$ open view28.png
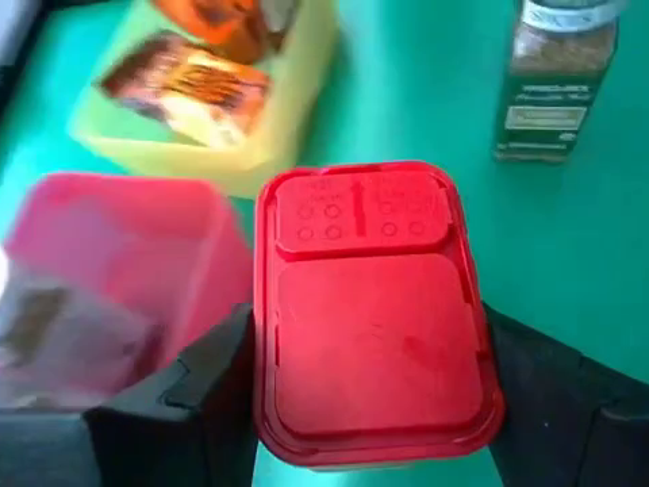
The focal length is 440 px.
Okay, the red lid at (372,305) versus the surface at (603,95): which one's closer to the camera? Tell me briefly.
It looks like the red lid at (372,305) is nearer.

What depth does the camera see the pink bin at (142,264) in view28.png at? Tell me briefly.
The pink bin at (142,264) in view28.png sits about 29.0 cm away.

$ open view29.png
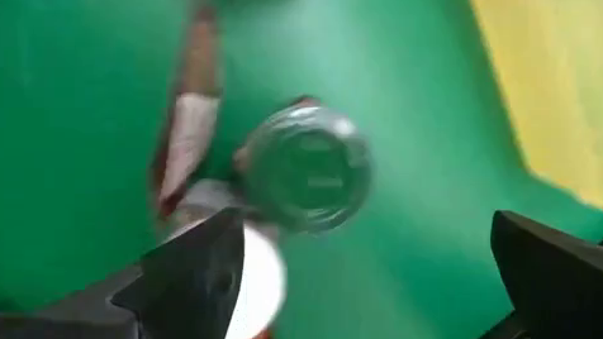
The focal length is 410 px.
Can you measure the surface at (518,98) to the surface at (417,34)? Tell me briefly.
roughly 7.8 cm

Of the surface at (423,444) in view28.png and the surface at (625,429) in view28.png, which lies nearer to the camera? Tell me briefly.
The surface at (625,429) in view28.png is closest.

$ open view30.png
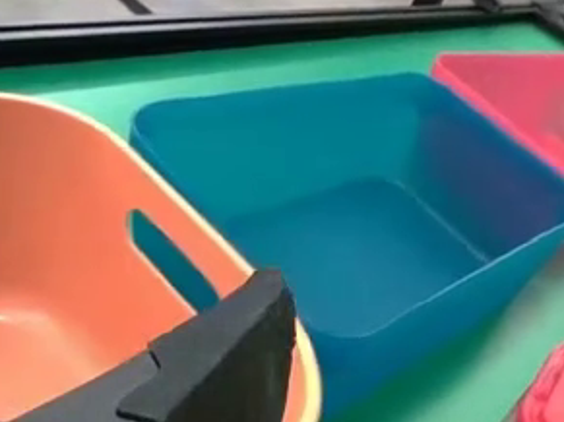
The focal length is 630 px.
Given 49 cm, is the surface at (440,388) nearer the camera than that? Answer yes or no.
Yes

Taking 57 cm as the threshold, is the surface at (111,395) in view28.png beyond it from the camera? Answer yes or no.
No

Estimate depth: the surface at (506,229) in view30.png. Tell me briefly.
Its depth is about 34.3 cm.

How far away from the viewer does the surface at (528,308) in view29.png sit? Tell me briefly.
Roughly 8.7 cm.

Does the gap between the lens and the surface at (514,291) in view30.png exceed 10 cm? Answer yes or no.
Yes

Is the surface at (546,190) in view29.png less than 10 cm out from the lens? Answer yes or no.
No

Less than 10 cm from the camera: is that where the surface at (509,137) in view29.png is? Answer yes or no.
No

